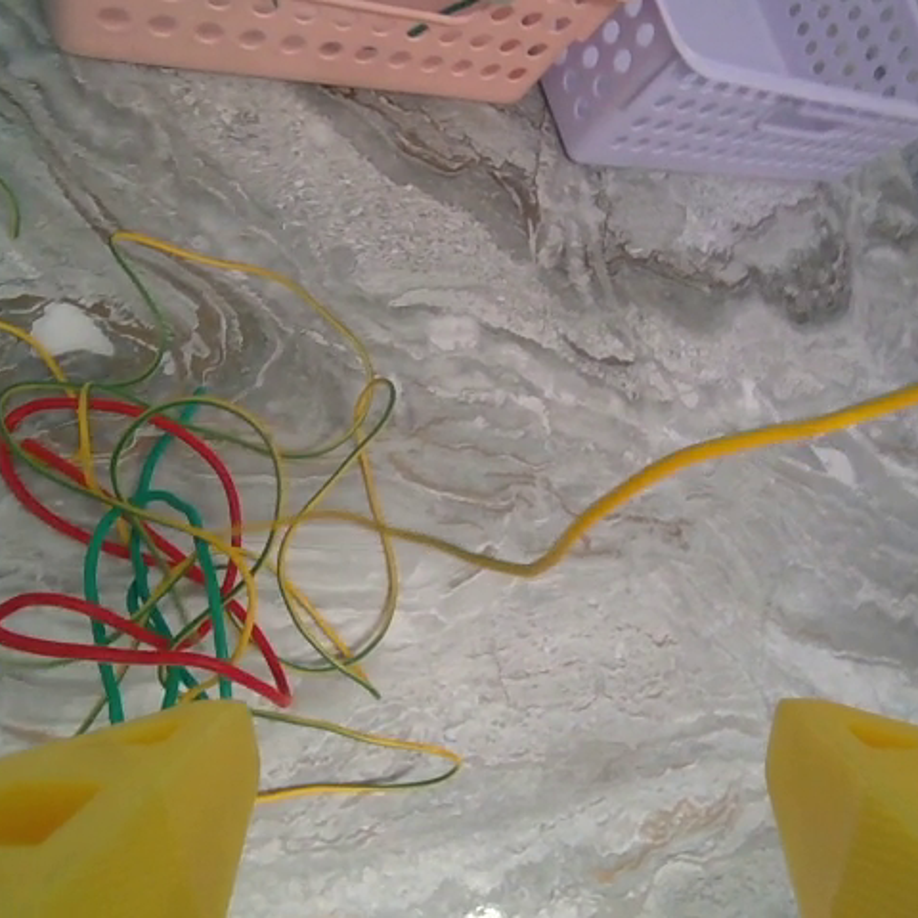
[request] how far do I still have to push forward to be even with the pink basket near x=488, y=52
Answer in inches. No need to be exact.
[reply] 11 in
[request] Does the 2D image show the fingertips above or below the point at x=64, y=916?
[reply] above
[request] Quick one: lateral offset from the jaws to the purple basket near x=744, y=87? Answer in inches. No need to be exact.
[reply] right by 4 in
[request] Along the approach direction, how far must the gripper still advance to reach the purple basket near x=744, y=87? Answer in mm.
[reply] 281 mm
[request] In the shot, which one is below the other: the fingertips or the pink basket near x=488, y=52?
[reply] the fingertips
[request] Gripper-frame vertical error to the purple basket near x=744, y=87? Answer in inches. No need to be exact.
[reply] up by 3 in
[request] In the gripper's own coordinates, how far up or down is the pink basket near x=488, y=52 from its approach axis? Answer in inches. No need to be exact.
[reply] up by 4 in
